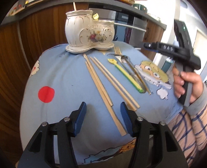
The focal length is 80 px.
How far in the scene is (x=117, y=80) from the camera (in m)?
0.18

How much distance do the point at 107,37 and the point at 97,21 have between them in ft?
0.21

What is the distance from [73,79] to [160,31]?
1.19m

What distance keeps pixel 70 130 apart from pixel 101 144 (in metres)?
0.06

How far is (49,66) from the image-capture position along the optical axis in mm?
183

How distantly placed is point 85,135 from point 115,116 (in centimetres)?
5.5

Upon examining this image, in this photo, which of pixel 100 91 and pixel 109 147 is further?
pixel 100 91

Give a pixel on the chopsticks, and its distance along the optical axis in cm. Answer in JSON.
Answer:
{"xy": [98, 86], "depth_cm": 15.6}

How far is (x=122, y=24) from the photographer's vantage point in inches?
17.59

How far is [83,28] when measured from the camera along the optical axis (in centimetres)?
17.8

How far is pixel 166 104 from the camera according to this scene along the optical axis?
141mm

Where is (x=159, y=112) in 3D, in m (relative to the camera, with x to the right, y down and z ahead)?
(0.118, 0.058, 0.126)

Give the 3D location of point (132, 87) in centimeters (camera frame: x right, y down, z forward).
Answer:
(6.4, 0.6, 16.4)

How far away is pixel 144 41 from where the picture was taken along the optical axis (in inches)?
27.10

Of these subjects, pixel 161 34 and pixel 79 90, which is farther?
pixel 161 34

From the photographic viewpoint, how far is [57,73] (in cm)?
17.1

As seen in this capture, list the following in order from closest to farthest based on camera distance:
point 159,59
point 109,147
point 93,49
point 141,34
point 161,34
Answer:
point 109,147 < point 93,49 < point 141,34 < point 161,34 < point 159,59

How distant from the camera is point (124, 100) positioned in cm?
14.1
